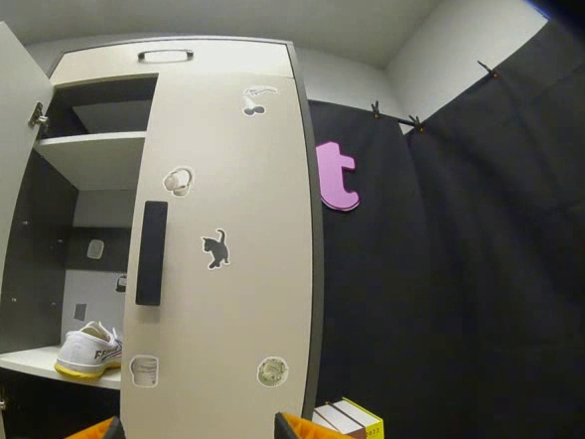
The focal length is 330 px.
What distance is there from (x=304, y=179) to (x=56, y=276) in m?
0.615

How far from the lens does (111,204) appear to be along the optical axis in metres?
0.728

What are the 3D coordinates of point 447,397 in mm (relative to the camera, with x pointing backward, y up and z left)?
(-759, -563, -539)

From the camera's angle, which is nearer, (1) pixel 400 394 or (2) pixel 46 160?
(2) pixel 46 160

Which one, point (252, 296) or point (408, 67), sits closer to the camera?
point (252, 296)

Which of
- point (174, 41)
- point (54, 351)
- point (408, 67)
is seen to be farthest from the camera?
point (408, 67)

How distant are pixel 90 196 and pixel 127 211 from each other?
121 mm

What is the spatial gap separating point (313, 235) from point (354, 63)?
2.198 meters

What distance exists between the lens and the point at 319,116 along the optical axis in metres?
1.233

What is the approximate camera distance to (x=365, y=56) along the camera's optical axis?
7.064 ft

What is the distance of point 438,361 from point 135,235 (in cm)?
96.8

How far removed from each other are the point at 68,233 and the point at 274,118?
593 millimetres

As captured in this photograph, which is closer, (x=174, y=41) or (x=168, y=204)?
(x=168, y=204)

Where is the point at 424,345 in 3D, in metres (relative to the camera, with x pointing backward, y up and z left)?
(-0.921, -0.430, -0.471)

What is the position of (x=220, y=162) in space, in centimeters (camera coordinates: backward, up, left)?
(-47.7, 10.2, 10.6)

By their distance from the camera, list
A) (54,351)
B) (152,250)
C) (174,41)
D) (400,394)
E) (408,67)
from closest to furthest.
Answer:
1. (152,250)
2. (54,351)
3. (174,41)
4. (400,394)
5. (408,67)

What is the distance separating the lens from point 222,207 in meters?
0.450

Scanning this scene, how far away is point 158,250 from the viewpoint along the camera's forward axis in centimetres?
36.5

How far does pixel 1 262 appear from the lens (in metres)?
0.359

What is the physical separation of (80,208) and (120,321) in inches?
14.28

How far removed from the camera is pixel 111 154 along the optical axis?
21.92 inches

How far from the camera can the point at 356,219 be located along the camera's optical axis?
1059 millimetres

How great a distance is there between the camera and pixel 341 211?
1.059 metres
